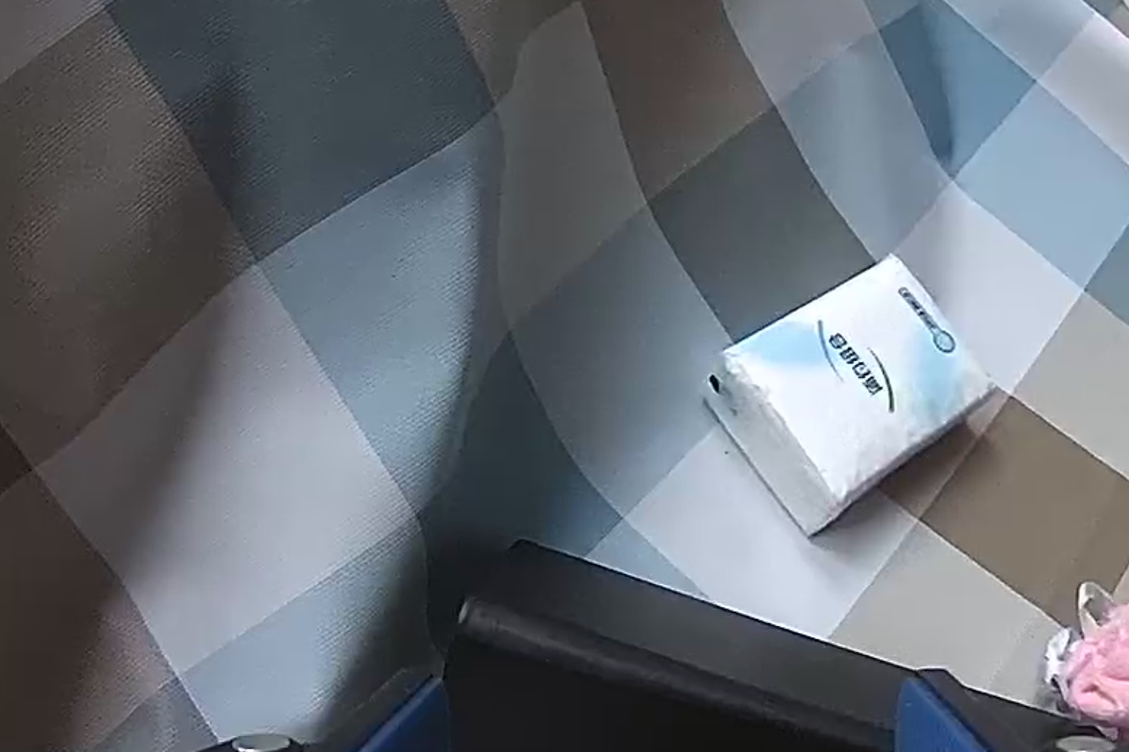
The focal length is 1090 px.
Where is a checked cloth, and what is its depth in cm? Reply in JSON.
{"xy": [248, 160], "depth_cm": 19.6}
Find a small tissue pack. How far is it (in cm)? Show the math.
Location: (852, 381)
Endpoints: (790, 314), (902, 461)
Span in pixels = √((902 - 790)² + (461 - 314)²) = 185 px
Physical span ≈ 5.1 cm
Depth = focal length × physical span / span in pixels = 1090 × 5.1 / 185 = 30.0 cm
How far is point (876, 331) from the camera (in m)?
0.304
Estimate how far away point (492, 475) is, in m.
0.259
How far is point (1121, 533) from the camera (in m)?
0.322
